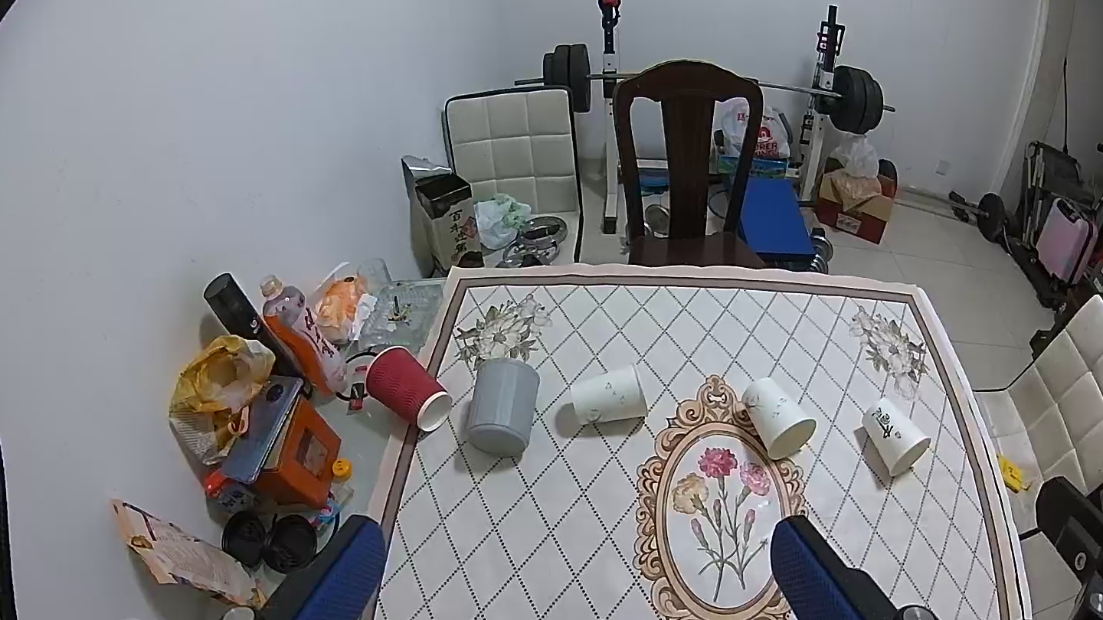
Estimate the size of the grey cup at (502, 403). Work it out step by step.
Actual size: about 11.8 cm
Edges: (493, 453), (511, 359)
Apparent size = sqrt((511 - 493)^2 + (453 - 359)^2) = 96 px
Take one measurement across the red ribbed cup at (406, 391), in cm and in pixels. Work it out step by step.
Actual size: about 7.2 cm
Edges: (389, 409), (427, 371)
Apparent size = sqrt((427 - 389)^2 + (409 - 371)^2) = 54 px
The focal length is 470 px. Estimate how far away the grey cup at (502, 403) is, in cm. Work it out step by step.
Depth = focal length * actual size / apparent size = 470 * 11.8 / 96 = 57.8 cm
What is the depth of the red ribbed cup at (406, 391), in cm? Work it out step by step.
Depth = focal length * actual size / apparent size = 470 * 7.2 / 54 = 62.7 cm
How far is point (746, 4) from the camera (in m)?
1.477
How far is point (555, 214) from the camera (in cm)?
143.2
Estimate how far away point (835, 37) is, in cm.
139.0
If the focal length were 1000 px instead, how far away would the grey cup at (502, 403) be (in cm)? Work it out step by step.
Depth = focal length * actual size / apparent size = 1000 * 11.8 / 96 = 122.9 cm
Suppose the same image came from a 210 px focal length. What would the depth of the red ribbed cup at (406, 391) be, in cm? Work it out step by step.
Depth = focal length * actual size / apparent size = 210 * 7.2 / 54 = 28.0 cm
